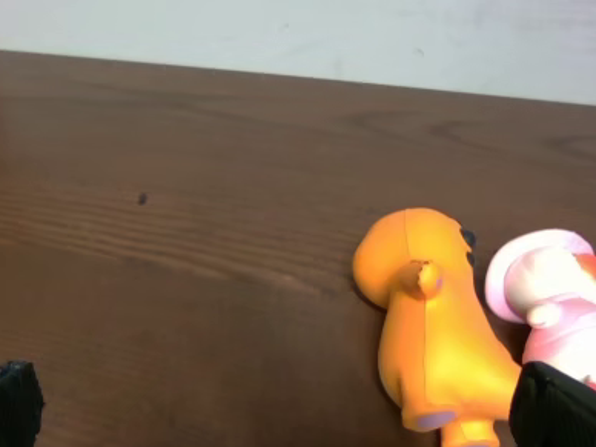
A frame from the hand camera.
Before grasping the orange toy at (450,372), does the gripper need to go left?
no

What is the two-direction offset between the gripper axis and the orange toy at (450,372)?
right 8.2 cm, down 9.0 cm

